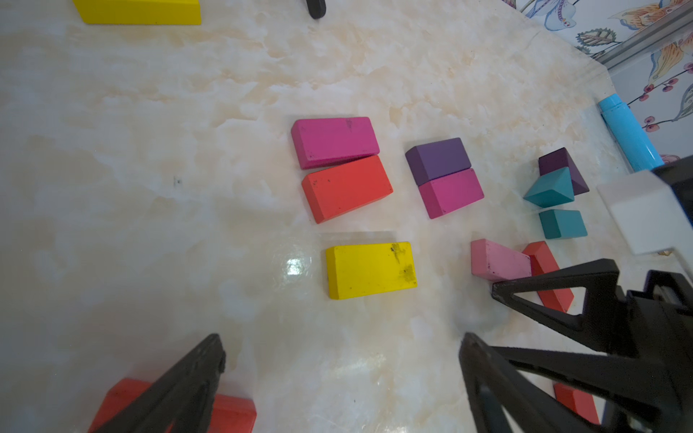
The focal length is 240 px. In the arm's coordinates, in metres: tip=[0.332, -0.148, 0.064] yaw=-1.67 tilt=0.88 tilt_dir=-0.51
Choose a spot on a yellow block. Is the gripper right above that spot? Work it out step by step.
Yellow block: at (366, 269)
Where the gripper would land: (303, 331)
Gap right in the picture ≈ 0.035 m
Gap up in the picture ≈ 0.033 m
Picture right, in the arm's axes = (cos(yaw), sin(yaw)) = (cos(-1.67), sin(-1.67)) = (-0.099, -0.995)
Picture up, in the arm's axes = (-sin(yaw), cos(yaw)) = (0.995, -0.099)
Move = gap right × picture right + gap up × picture up = 0.035 × (-0.099, -0.995) + 0.033 × (0.995, -0.099) = (0.029, -0.038) m
Target = tip + move = (0.332, -0.148) + (0.029, -0.038) = (0.361, -0.186) m
Length of the move = √(0.029² + (-0.038)²) = 0.048 m
Lined up (within 0.02 m)? 0.048 ≥ 0.02, so no
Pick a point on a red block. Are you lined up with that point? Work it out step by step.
Red block: at (234, 414)
Where the gripper would land: (303, 331)
Gap right in the picture ≈ -0.034 m
Gap up in the picture ≈ -0.029 m
Picture right, in the arm's axes = (cos(yaw), sin(yaw)) = (cos(-1.67), sin(-1.67)) = (-0.099, -0.995)
Picture up, in the arm's axes = (-sin(yaw), cos(yaw)) = (0.995, -0.099)
Move = gap right × picture right + gap up × picture up = -0.034 × (-0.099, -0.995) + (-0.029) × (0.995, -0.099) = (-0.025, 0.037) m
Target = tip + move = (0.332, -0.148) + (-0.025, 0.037) = (0.307, -0.111) m
Length of the move = √((-0.025)² + 0.037²) = 0.045 m
Lined up (within 0.02 m)? 0.045 ≥ 0.02, so no
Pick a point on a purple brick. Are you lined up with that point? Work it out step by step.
Purple brick: at (436, 160)
Where the gripper would land: (303, 331)
Gap right in the picture ≈ 0.106 m
Gap up in the picture ≈ 0.120 m
Picture right, in the arm's axes = (cos(yaw), sin(yaw)) = (cos(-1.67), sin(-1.67)) = (-0.099, -0.995)
Picture up, in the arm's axes = (-sin(yaw), cos(yaw)) = (0.995, -0.099)
Move = gap right × picture right + gap up × picture up = 0.106 × (-0.099, -0.995) + 0.120 × (0.995, -0.099) = (0.109, -0.117) m
Target = tip + move = (0.332, -0.148) + (0.109, -0.117) = (0.441, -0.265) m
Length of the move = √(0.109² + (-0.117)²) = 0.160 m
Lined up (within 0.02 m)? 0.160 ≥ 0.02, so no
